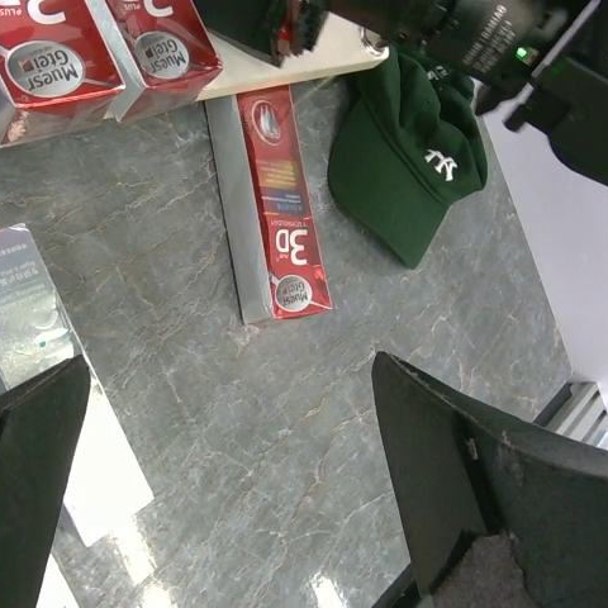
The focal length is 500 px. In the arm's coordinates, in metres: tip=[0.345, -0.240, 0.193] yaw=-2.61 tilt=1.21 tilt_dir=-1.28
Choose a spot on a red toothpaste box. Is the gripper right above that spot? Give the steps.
Red toothpaste box: at (280, 272)
Where the gripper would land: (69, 403)
Offset right in the picture: about 0.131 m
Offset up in the picture: about 0.094 m
Picture right, in the arm's axes = (cos(yaw), sin(yaw)) = (cos(-2.61), sin(-2.61)) = (-0.862, -0.507)
Picture up, in the arm's axes = (-sin(yaw), cos(yaw)) = (0.507, -0.862)
Move = offset right * picture right + offset up * picture up = 0.131 * (-0.862, -0.507) + 0.094 * (0.507, -0.862) = (-0.065, -0.147) m
New position = tip + move = (0.345, -0.240) + (-0.065, -0.147) = (0.280, -0.387) m
Length of the move = sqrt((-0.065)^2 + (-0.147)^2) = 0.161 m
Lined up (within 0.02 m)? 0.161 >= 0.02, so no
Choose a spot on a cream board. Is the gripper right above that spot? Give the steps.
Cream board: at (338, 53)
Where the gripper would land: (69, 403)
Offset right in the picture: about 0.172 m
Offset up in the picture: about 0.279 m
Picture right, in the arm's axes = (cos(yaw), sin(yaw)) = (cos(-2.61), sin(-2.61)) = (-0.862, -0.507)
Picture up, in the arm's axes = (-sin(yaw), cos(yaw)) = (0.507, -0.862)
Move = offset right * picture right + offset up * picture up = 0.172 * (-0.862, -0.507) + 0.279 * (0.507, -0.862) = (-0.007, -0.328) m
New position = tip + move = (0.345, -0.240) + (-0.007, -0.328) = (0.338, -0.568) m
Length of the move = sqrt((-0.007)^2 + (-0.328)^2) = 0.328 m
Lined up (within 0.02 m)? 0.328 >= 0.02, so no
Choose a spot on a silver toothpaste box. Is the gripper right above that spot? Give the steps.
Silver toothpaste box: at (20, 329)
Where the gripper would land: (69, 403)
Offset right in the picture: about -0.037 m
Offset up in the picture: about 0.033 m
Picture right, in the arm's axes = (cos(yaw), sin(yaw)) = (cos(-2.61), sin(-2.61)) = (-0.862, -0.507)
Picture up, in the arm's axes = (-sin(yaw), cos(yaw)) = (0.507, -0.862)
Move = offset right * picture right + offset up * picture up = -0.037 * (-0.862, -0.507) + 0.033 * (0.507, -0.862) = (0.049, -0.010) m
New position = tip + move = (0.345, -0.240) + (0.049, -0.010) = (0.394, -0.250) m
Length of the move = sqrt(0.049^2 + (-0.010)^2) = 0.050 m
Lined up (within 0.02 m)? 0.050 >= 0.02, so no
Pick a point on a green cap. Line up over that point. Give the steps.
Green cap: at (407, 157)
Where the gripper would land: (69, 403)
Offset right in the picture: about 0.272 m
Offset up in the picture: about 0.228 m
Picture right, in the arm's axes = (cos(yaw), sin(yaw)) = (cos(-2.61), sin(-2.61)) = (-0.862, -0.507)
Picture up, in the arm's axes = (-sin(yaw), cos(yaw)) = (0.507, -0.862)
Move = offset right * picture right + offset up * picture up = 0.272 * (-0.862, -0.507) + 0.228 * (0.507, -0.862) = (-0.119, -0.334) m
New position = tip + move = (0.345, -0.240) + (-0.119, -0.334) = (0.226, -0.574) m
Length of the move = sqrt((-0.119)^2 + (-0.334)^2) = 0.355 m
Lined up already (within 0.02 m)? 0.355 >= 0.02, so no
